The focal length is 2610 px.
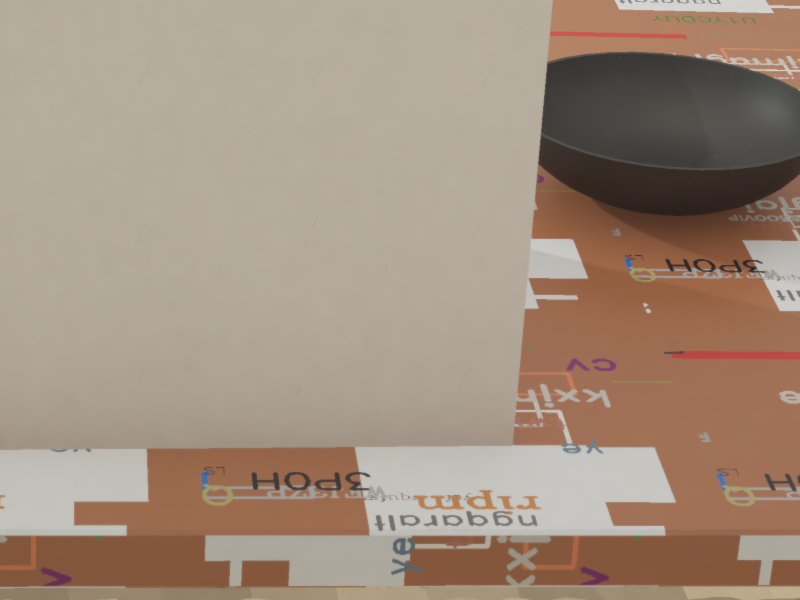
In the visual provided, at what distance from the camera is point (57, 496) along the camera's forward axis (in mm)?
1165

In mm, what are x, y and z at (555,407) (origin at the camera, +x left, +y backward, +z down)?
(-76, -1271, 52)

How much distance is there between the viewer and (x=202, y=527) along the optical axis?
1148 mm

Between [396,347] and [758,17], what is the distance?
0.701 meters

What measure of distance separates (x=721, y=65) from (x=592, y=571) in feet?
1.637

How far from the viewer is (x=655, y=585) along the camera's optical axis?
118.2 centimetres

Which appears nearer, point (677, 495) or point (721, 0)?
point (677, 495)

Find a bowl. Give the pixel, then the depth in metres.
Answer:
(668, 131), 1.582 metres

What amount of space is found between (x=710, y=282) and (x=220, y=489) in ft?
1.166

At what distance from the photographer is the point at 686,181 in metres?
1.432

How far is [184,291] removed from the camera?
46.33 inches

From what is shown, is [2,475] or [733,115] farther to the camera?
[733,115]

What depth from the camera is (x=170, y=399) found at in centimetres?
120.0

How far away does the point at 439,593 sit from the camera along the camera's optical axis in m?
2.780

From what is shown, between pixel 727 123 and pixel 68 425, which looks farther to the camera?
pixel 727 123

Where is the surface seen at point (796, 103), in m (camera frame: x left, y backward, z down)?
(-0.235, -1.546, -0.116)

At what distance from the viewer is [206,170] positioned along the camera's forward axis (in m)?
1.153

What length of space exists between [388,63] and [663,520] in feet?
0.789
